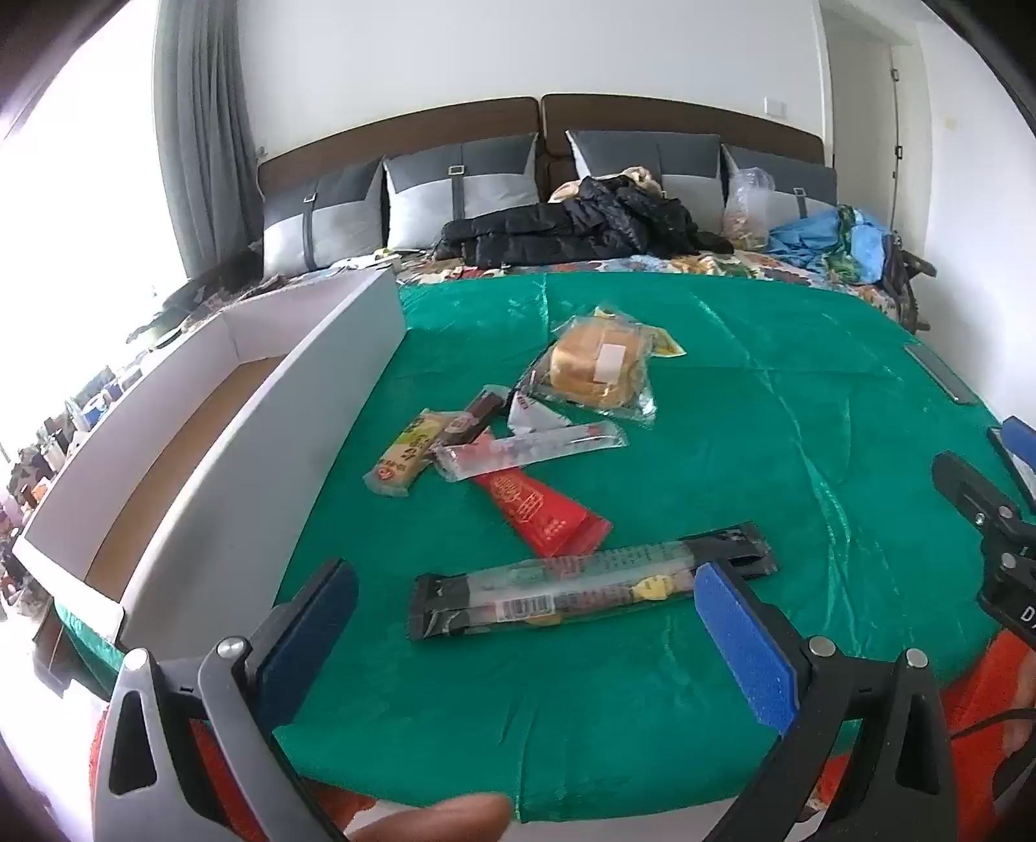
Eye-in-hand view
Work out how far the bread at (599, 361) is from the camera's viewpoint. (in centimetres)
The depth is 32.2 centimetres.
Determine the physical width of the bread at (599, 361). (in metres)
Close to 0.080 metres.
